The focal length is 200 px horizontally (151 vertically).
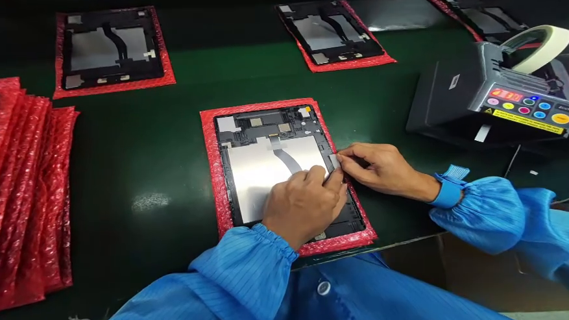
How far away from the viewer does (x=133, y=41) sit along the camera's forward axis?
13.24 inches

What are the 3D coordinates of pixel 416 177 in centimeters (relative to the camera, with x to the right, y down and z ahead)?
(15.8, 2.5, 26.3)

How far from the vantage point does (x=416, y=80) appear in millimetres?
387

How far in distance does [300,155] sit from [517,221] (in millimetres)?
234

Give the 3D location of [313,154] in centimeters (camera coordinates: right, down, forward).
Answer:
(4.3, -1.3, 31.1)

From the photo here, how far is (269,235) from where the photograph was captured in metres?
0.232

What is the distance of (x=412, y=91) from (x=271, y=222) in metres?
0.393

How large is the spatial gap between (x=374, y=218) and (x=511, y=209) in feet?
0.503

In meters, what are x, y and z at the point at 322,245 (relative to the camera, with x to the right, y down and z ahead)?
(0.046, 0.138, 0.285)

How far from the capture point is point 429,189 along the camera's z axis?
0.259m

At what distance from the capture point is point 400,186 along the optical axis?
0.846ft

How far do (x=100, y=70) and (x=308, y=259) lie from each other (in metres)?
0.515

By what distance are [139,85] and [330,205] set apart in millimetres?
398

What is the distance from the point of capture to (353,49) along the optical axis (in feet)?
1.289

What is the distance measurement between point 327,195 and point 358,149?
0.295 feet

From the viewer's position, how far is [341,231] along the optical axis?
287 mm

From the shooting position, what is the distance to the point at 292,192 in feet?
0.798

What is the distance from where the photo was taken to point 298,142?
0.310 m
